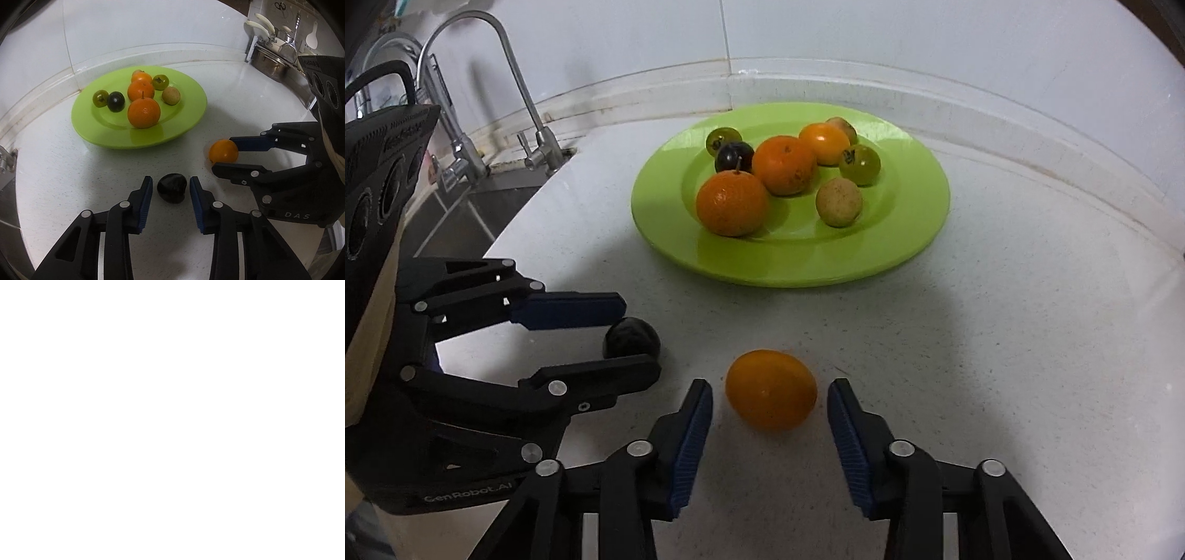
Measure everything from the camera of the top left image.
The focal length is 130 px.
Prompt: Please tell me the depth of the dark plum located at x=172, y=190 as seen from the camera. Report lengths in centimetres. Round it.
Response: Depth: 11 cm.

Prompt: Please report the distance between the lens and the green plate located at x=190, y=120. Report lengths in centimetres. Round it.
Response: It's about 16 cm away.

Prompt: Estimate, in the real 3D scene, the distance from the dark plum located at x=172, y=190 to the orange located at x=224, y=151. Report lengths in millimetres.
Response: About 68 mm, straight-line.

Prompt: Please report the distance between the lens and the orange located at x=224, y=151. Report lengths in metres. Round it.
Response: The camera is 0.13 m from the orange located at x=224, y=151.

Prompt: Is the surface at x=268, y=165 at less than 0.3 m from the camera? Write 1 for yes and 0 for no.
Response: 1

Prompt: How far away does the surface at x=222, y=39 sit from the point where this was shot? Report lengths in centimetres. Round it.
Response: Close to 35 cm.

